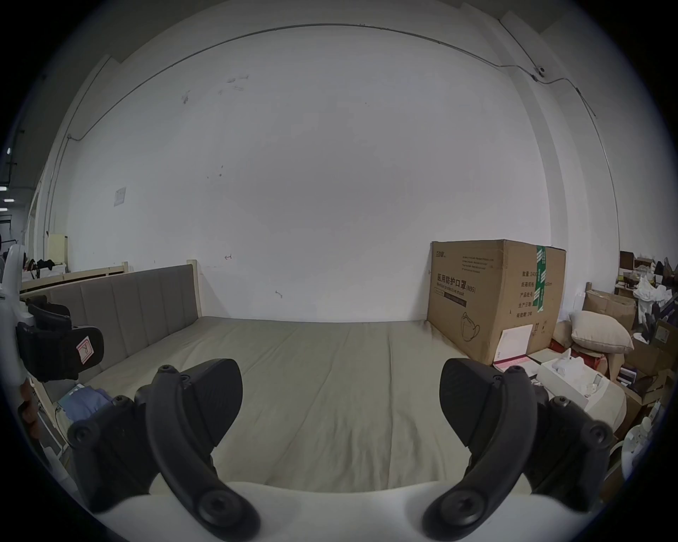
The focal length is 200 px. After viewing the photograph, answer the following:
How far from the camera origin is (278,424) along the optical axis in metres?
0.393

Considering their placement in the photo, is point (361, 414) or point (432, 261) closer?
point (361, 414)

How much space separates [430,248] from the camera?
3.781 ft

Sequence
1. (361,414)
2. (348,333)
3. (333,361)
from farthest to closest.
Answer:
(348,333), (333,361), (361,414)

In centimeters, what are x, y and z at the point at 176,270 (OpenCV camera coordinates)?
(-93.2, -0.5, 91.1)

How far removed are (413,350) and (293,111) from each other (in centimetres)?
155.3

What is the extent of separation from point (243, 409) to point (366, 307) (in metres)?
0.885

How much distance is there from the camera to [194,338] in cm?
80.6

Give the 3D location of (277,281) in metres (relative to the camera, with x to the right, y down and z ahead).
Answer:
(-0.361, 0.060, 1.154)

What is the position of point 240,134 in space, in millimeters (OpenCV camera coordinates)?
(-661, -918, 1040)

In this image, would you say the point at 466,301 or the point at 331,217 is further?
the point at 331,217

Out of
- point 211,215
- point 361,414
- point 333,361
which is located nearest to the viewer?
point 361,414

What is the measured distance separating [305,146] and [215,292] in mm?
1086

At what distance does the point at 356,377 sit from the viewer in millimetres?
622

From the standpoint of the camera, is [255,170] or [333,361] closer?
[333,361]

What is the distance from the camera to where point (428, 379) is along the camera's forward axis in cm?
57.5

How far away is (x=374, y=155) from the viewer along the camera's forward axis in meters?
1.076

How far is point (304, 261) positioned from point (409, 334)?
704 mm

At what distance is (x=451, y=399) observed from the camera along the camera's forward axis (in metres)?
0.074

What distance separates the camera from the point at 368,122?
1046mm

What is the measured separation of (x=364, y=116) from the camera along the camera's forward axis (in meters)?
1.040

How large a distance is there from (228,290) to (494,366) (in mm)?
1461

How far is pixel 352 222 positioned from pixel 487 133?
133.9 centimetres
